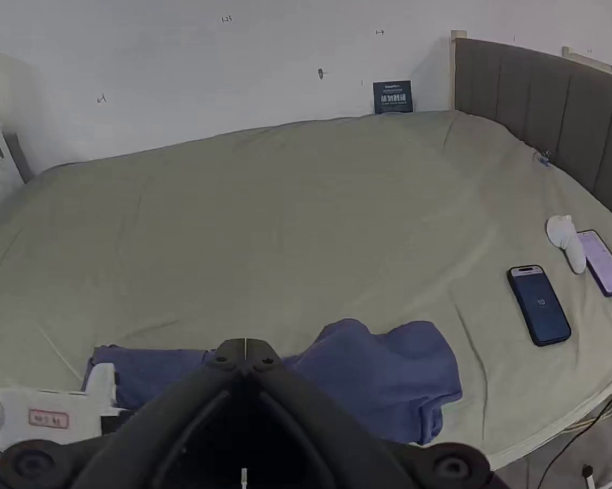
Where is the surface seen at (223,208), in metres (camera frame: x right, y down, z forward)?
(-0.187, -0.080, 0.670)

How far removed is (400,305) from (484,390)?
0.569 feet

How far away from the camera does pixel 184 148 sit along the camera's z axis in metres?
1.07

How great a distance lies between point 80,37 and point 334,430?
1527mm

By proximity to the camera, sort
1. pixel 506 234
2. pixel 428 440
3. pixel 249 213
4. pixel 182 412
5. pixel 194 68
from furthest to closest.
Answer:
pixel 194 68 > pixel 249 213 > pixel 506 234 > pixel 428 440 > pixel 182 412

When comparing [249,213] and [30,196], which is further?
[30,196]

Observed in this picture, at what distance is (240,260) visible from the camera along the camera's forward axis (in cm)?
52.8

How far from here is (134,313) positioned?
437 mm

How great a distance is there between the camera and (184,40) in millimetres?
950

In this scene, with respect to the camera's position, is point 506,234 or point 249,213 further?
point 249,213

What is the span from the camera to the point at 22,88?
889 mm

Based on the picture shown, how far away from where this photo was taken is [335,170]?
0.77 metres

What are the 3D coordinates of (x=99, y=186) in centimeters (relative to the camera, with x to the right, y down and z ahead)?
(-69.1, -18.4, 85.1)

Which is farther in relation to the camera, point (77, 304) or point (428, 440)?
point (77, 304)

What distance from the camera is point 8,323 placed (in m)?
0.39

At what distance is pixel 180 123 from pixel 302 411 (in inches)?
52.82

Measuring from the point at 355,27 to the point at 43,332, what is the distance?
1385mm

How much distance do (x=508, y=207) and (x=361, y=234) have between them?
0.34 m

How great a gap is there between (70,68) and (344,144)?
1.24 meters

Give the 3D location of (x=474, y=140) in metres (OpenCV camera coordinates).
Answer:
(0.525, -0.295, 0.814)

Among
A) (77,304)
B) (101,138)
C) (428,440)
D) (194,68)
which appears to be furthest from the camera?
(101,138)

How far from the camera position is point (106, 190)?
0.82 m

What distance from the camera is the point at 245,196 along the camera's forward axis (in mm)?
704
